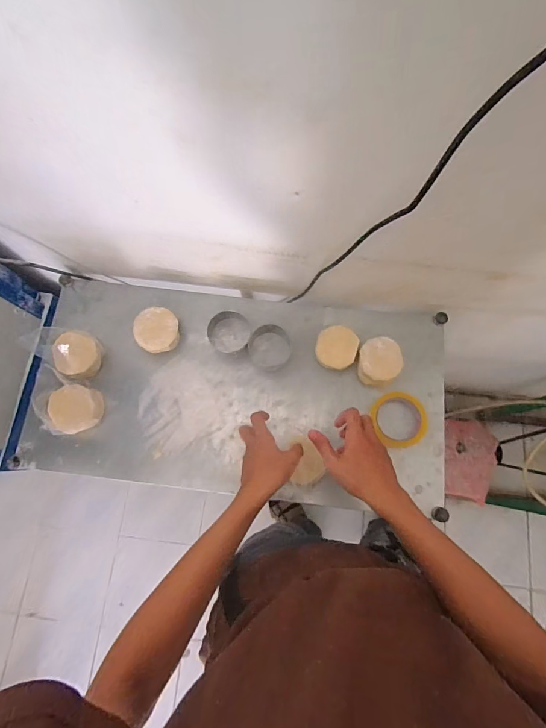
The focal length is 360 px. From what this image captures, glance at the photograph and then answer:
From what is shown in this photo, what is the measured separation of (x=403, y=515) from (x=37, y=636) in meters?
1.559

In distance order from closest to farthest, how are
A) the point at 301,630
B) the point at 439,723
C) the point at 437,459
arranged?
the point at 439,723 → the point at 301,630 → the point at 437,459

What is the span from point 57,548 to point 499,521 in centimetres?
162.4

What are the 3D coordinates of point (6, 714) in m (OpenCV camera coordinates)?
(-0.172, 0.226, 0.235)

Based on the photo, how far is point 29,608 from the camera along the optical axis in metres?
1.328

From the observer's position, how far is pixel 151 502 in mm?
1421

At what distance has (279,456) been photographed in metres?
0.526

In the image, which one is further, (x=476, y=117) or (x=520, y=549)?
(x=520, y=549)

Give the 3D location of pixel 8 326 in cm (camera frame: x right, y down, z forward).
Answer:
(-53.2, -7.6, 73.4)

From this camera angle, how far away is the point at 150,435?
693 millimetres

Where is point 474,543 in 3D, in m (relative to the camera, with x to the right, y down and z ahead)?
(0.784, 0.697, 1.417)

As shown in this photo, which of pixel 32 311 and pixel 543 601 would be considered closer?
pixel 32 311

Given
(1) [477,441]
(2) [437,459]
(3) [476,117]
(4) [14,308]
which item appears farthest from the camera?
(1) [477,441]

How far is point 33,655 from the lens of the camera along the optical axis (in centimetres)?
129.6

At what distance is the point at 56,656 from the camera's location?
1.251 meters

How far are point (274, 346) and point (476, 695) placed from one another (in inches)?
22.27

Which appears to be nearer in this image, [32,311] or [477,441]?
[32,311]

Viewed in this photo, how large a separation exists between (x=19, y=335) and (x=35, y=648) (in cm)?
124.8

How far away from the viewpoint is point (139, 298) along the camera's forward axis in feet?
2.441

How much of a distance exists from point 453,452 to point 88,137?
124.9cm

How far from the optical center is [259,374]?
719mm

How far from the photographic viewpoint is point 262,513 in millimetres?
1318

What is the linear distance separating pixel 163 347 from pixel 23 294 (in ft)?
1.151
